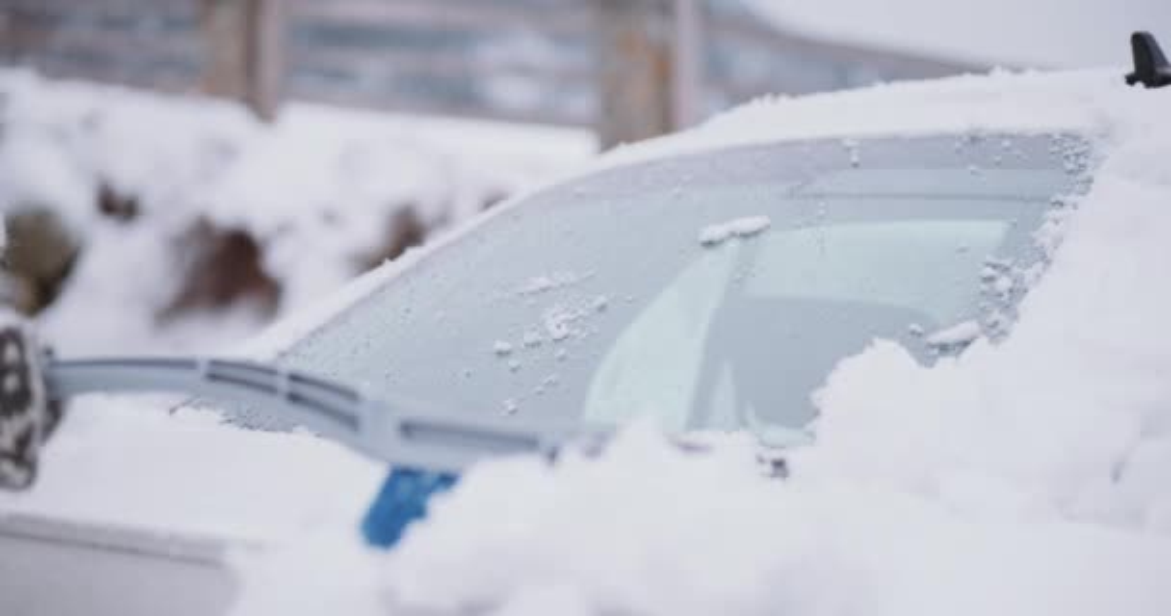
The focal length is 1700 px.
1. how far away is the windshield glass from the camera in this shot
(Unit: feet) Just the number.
8.1
